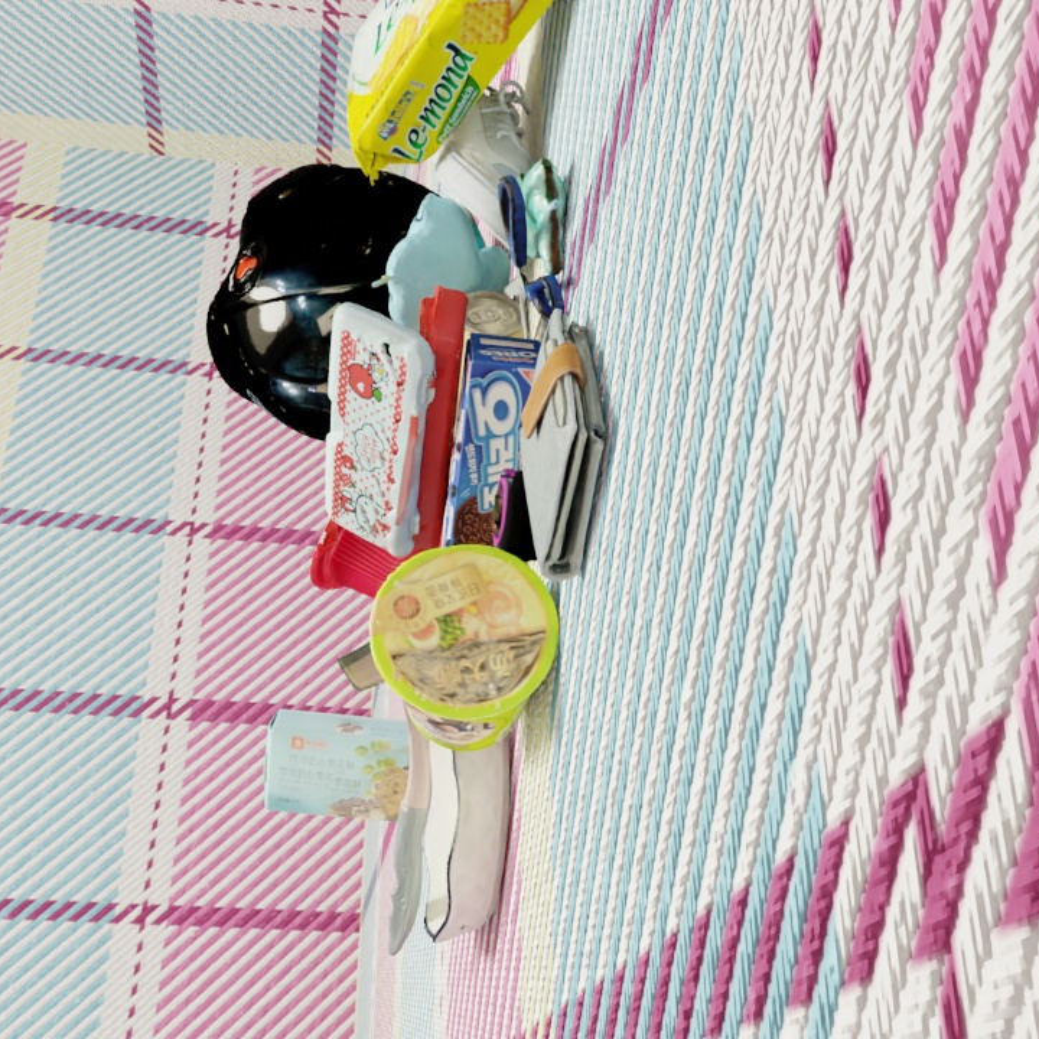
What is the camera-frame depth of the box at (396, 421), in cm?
94.6
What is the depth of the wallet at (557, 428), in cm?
74.2
